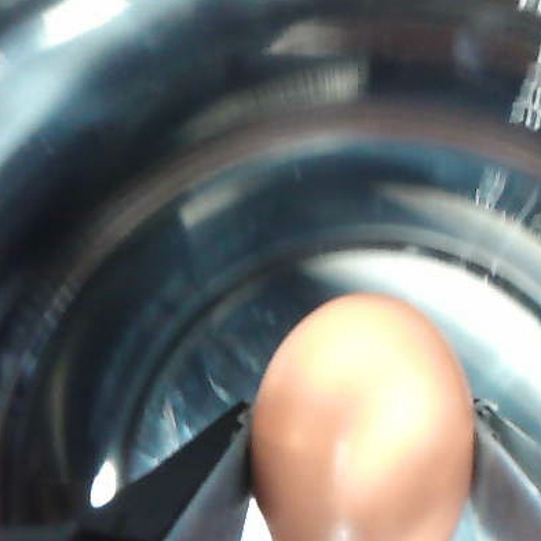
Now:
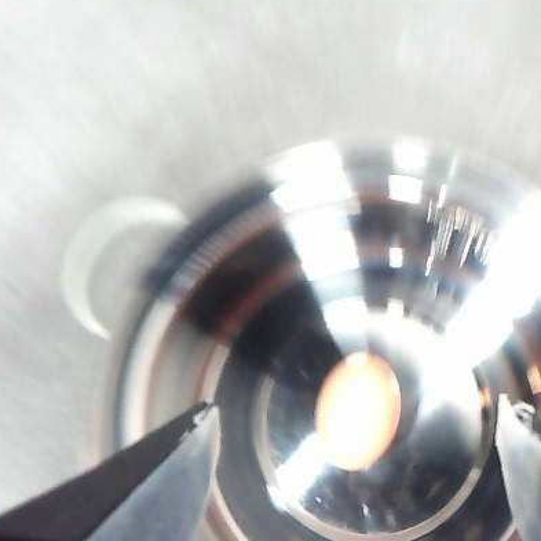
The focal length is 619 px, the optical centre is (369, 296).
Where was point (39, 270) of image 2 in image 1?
out of view
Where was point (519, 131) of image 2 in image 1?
out of view
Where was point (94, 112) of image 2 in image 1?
out of view
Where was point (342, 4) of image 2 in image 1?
out of view
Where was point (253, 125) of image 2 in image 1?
out of view
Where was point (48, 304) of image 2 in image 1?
out of view
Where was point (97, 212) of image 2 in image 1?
out of view
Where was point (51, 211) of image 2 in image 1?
out of view
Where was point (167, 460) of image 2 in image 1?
on the gripper
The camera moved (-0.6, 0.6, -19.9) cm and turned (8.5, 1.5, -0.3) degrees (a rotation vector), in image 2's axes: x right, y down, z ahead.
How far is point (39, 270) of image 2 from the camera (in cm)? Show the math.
In image 1: out of view, so can't triangulate
Estimated depth ~ 41.6 cm
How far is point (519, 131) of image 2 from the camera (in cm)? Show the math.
In image 1: out of view, so can't triangulate
Estimated depth ~ 43.4 cm
